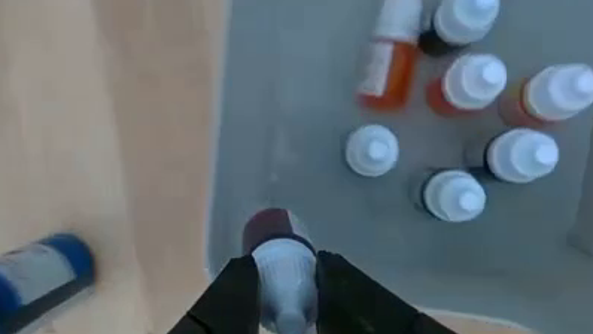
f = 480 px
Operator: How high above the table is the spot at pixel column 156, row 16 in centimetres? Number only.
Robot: 0
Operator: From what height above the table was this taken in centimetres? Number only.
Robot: 21
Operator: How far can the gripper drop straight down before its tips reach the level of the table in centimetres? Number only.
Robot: 10
